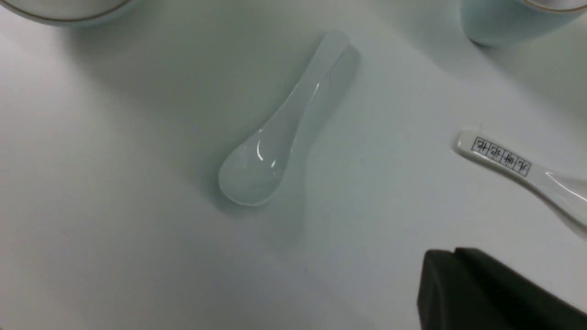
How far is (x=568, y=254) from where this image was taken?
289mm

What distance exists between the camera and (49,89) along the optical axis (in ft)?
0.98

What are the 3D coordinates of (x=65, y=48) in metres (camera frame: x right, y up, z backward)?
(-0.171, 0.090, -0.303)

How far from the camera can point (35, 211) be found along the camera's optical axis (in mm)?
285

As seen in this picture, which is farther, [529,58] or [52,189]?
[529,58]

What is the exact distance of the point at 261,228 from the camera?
287 millimetres

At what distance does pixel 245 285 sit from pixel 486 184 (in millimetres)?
183

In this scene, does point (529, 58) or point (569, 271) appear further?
point (529, 58)

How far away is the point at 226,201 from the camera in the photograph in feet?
0.95

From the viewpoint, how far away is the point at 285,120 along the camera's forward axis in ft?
0.98

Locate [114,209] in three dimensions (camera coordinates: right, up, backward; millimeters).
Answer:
(-129, -25, -286)

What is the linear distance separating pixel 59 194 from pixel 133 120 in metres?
0.07

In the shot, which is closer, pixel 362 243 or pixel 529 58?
pixel 362 243

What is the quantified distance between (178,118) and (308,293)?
0.501ft

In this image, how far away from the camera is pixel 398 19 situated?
1.029ft

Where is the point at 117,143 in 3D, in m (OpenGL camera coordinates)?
(-0.130, 0.021, -0.294)

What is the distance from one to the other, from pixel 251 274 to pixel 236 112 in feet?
0.38

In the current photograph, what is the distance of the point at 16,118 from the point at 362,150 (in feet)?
0.81

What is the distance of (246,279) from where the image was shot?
0.28 meters

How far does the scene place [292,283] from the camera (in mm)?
282

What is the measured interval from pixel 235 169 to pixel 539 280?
22.3cm
